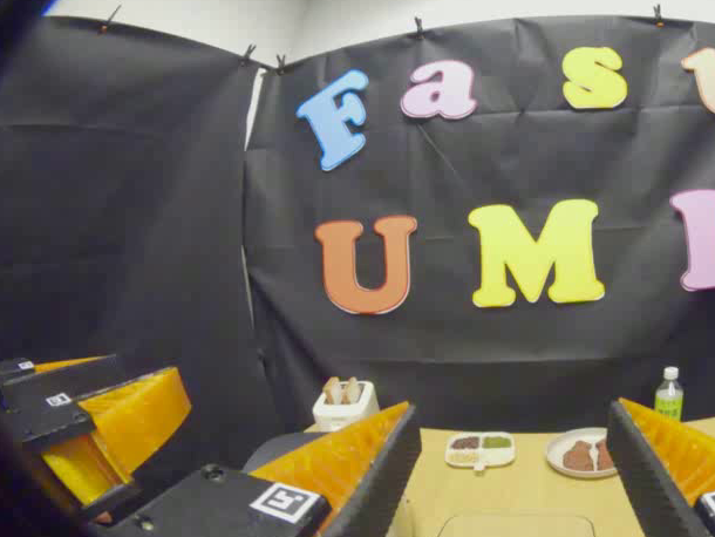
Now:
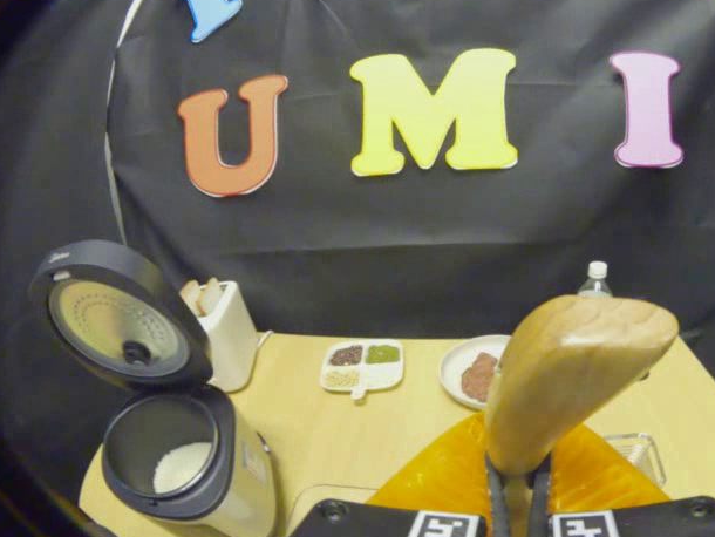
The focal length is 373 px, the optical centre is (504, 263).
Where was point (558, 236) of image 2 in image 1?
[640, 351]
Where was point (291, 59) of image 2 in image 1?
[416, 201]
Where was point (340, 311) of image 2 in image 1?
[459, 411]
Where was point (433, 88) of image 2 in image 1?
[535, 236]
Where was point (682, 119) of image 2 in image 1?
out of view
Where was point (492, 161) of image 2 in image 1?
[585, 295]
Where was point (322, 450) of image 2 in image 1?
[449, 507]
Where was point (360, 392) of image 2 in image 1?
[480, 466]
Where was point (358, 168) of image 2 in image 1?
[478, 300]
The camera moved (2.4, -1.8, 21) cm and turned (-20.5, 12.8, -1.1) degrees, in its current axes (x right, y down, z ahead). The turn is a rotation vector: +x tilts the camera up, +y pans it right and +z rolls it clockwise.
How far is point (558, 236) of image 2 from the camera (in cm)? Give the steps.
Same point in image 1: (640, 351)
Lens distortion: too large to triangulate
Depth by eye ≈ 82.8 cm
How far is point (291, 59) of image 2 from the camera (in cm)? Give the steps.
Same point in image 1: (416, 201)
Lens distortion: too large to triangulate
Depth by eye ≈ 61.3 cm
